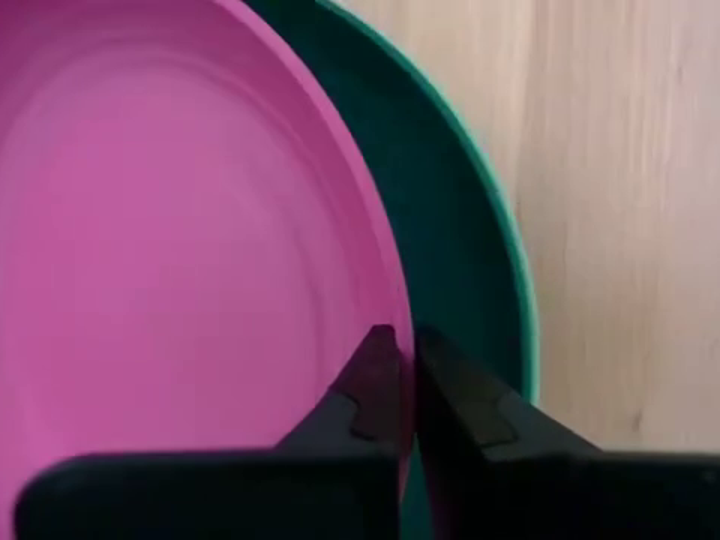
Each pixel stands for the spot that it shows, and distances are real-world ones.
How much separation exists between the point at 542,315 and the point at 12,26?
18.3 cm

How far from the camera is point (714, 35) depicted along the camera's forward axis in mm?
146

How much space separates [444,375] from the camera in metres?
0.078

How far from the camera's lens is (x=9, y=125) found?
148mm

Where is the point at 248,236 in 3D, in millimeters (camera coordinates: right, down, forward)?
(-30, -9, 130)

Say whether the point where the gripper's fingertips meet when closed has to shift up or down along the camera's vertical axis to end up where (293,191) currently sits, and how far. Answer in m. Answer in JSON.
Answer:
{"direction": "up", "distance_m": 0.039}

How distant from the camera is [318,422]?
63mm

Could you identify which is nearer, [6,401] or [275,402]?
[275,402]

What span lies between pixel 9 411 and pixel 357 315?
0.124 meters

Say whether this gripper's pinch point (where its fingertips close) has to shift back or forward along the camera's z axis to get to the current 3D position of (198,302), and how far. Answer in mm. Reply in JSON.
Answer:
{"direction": "forward", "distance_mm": 27}

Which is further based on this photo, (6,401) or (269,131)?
(6,401)

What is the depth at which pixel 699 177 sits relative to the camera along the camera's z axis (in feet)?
0.486

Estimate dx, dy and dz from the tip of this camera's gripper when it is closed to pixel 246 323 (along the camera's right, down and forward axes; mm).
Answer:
(-42, -5, 23)

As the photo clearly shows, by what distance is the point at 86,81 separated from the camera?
0.139m

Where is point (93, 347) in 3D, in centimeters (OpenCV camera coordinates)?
(-8.1, 2.4, 14.8)

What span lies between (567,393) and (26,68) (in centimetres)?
19.7

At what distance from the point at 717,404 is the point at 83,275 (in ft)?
0.657

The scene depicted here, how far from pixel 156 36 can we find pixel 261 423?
10.8 cm

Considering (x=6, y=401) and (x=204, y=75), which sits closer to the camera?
(x=204, y=75)

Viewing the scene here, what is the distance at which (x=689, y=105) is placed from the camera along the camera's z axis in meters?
0.148

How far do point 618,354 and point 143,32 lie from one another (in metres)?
0.172

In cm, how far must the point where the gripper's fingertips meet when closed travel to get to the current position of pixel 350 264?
2.8

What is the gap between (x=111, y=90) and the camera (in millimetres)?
138

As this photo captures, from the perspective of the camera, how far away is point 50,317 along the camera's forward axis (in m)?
0.152

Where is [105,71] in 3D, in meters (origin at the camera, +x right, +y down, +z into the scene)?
(-0.072, -0.056, 0.137)
